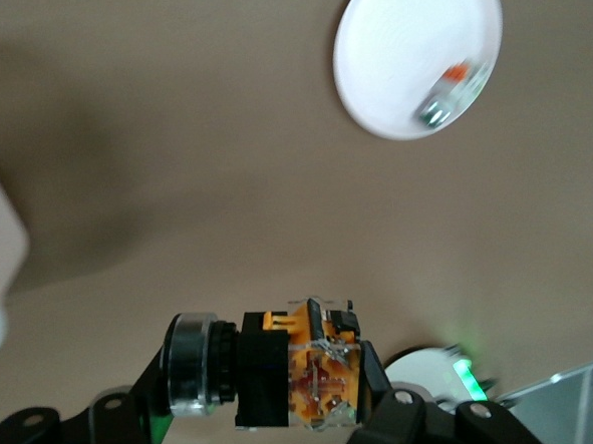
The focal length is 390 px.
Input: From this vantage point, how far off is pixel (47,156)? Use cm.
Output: 39.5 centimeters
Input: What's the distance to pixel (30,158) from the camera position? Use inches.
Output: 15.4 inches
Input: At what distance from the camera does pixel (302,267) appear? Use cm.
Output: 52.4 centimeters
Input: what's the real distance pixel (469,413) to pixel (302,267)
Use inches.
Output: 16.7 inches
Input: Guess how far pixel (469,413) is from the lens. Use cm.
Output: 10.2 centimeters
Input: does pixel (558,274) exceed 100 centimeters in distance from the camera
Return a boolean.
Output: false
